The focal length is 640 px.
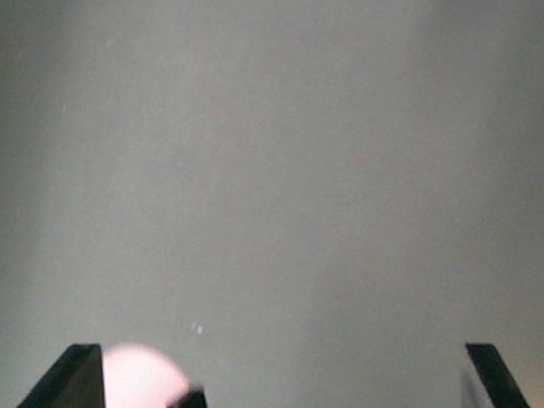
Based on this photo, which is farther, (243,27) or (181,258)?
(181,258)

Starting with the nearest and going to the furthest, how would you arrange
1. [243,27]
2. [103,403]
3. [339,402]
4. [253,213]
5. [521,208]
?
[103,403] → [243,27] → [521,208] → [253,213] → [339,402]

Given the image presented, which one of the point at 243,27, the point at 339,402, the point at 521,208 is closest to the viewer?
the point at 243,27

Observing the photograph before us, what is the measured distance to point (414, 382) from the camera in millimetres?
863

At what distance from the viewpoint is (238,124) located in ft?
2.34

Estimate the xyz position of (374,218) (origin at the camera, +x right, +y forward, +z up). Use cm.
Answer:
(12.0, 74.7, -1.6)

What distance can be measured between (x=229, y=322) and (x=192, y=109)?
0.987 ft

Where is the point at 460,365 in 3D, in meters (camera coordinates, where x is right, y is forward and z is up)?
(0.245, 0.836, -0.209)

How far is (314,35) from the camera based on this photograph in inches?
25.56

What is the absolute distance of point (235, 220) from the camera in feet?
2.56

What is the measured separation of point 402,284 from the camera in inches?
30.99

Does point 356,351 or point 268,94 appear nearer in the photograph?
point 268,94

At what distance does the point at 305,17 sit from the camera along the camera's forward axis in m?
0.64

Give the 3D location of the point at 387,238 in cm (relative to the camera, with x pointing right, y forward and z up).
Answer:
(13.8, 75.8, -4.0)

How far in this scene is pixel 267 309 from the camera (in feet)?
2.76

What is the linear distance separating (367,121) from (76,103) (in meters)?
0.33

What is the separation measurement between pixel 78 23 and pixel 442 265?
19.54 inches

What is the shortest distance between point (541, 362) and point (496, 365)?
75.7 centimetres

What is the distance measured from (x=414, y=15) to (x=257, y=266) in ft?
1.19

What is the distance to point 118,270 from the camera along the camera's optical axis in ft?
2.78

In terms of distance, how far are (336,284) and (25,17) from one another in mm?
473

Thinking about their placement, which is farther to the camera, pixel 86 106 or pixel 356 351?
pixel 356 351

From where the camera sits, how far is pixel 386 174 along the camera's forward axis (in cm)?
71.5
